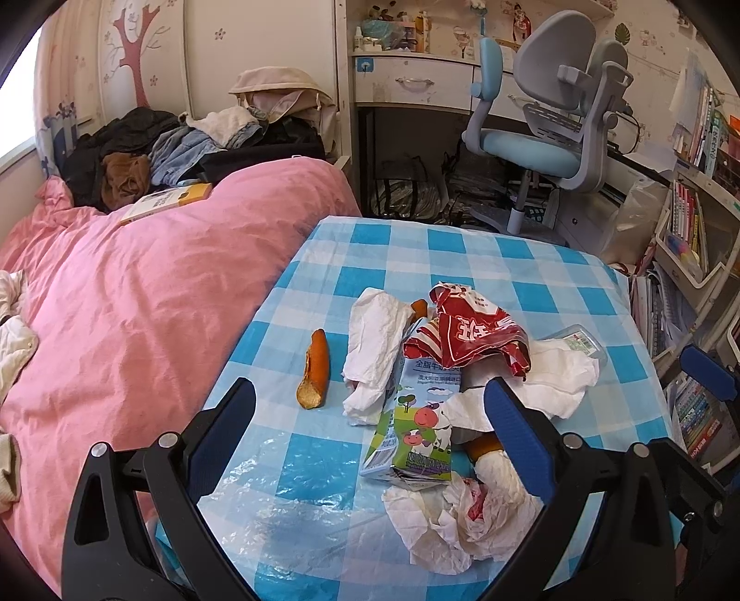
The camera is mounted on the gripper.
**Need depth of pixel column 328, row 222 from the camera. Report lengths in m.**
I'd estimate 0.447 m.

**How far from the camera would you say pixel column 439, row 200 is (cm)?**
I'd estimate 126.5 cm.

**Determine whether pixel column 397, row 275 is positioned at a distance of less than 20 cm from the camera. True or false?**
false

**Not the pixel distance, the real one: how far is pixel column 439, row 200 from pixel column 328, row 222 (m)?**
About 0.975 m.

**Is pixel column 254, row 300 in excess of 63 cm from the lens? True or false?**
false

